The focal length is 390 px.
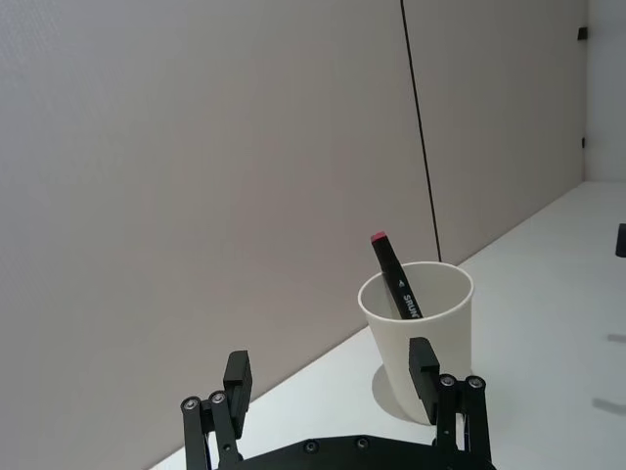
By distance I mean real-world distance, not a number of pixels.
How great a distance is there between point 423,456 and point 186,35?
1.069ft

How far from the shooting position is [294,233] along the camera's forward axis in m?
0.40

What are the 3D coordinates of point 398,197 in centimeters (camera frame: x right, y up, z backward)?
(10.2, 3.8, -46.8)

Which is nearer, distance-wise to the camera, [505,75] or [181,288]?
[181,288]

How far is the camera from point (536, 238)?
0.57m

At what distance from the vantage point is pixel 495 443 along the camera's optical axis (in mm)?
287

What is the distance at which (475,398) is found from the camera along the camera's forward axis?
0.15 m

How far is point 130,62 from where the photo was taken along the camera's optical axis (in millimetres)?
290

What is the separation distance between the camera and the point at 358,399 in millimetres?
364

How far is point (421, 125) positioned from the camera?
0.47 meters

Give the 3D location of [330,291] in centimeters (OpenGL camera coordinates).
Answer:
(1.8, -7.0, -43.1)

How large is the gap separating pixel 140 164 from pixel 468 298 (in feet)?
0.88

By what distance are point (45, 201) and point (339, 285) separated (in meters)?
0.29

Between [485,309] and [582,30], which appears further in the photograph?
[582,30]

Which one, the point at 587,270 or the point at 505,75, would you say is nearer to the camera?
the point at 587,270

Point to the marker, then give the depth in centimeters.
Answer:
(396,277), 32.4 centimeters

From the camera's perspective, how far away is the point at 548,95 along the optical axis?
61.1cm

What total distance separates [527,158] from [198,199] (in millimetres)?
528
